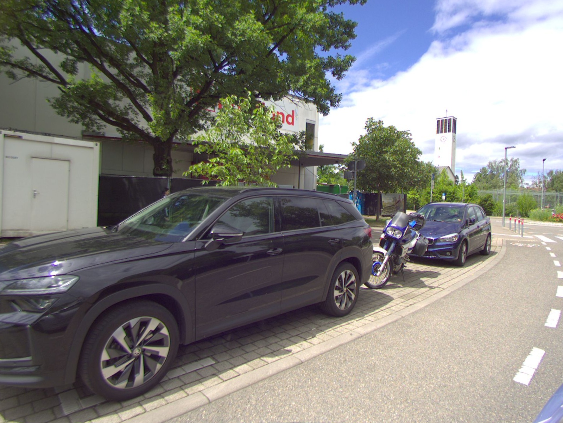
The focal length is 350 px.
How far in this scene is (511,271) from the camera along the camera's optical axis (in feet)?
25.8

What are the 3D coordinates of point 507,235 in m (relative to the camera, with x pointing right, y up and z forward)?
(10.86, -1.11, 16.35)

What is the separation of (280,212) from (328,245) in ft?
2.81

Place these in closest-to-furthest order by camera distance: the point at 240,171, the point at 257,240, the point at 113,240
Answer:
1. the point at 113,240
2. the point at 257,240
3. the point at 240,171

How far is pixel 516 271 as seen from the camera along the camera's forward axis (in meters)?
7.90

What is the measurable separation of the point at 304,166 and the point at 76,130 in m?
18.1

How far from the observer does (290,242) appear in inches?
154

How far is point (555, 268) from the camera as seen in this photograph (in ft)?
27.1

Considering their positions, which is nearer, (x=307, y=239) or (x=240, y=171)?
(x=307, y=239)

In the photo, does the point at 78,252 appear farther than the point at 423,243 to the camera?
No

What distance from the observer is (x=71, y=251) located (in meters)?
2.83

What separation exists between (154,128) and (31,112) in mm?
14316

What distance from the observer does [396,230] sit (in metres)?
6.22

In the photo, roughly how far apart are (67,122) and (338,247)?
2203 centimetres

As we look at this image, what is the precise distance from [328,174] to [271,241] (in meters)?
37.7

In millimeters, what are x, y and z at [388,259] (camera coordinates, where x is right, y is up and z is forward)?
(1915, -831, 6172)

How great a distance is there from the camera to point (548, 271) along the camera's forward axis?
794cm

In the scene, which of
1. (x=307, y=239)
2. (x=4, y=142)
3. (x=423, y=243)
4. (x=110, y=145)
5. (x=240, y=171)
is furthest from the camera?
(x=110, y=145)

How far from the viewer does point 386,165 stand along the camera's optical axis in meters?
20.7

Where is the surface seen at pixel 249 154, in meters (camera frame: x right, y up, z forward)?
(-0.78, 1.33, 8.57)

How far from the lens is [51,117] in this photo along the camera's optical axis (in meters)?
20.6

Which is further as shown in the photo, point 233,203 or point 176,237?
point 233,203

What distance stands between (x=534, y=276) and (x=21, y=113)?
24229 millimetres
